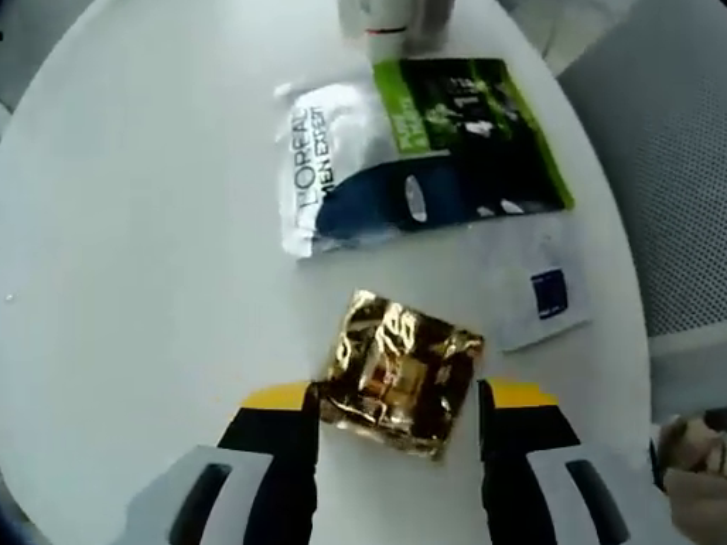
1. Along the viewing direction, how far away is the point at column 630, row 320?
The camera is 124 millimetres from the point at column 630, row 320.
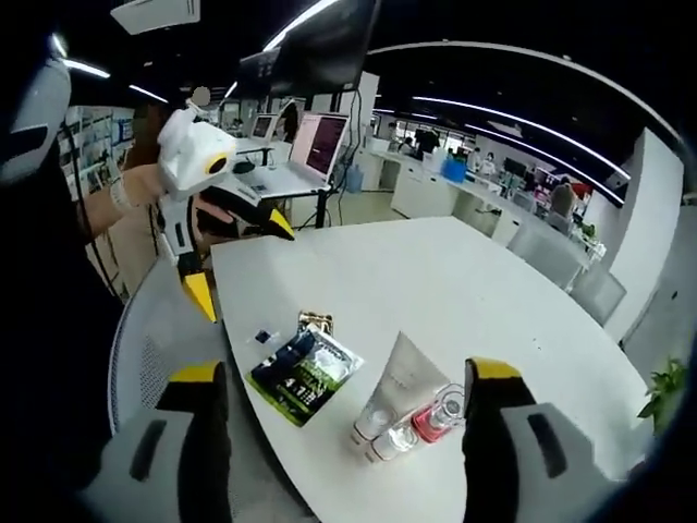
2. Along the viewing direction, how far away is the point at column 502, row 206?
The camera is 2046 millimetres from the point at column 502, row 206.
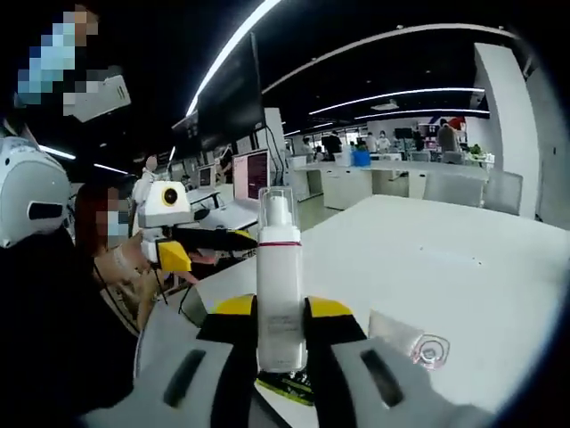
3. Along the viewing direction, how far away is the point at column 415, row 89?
The camera is 2907 millimetres from the point at column 415, row 89.
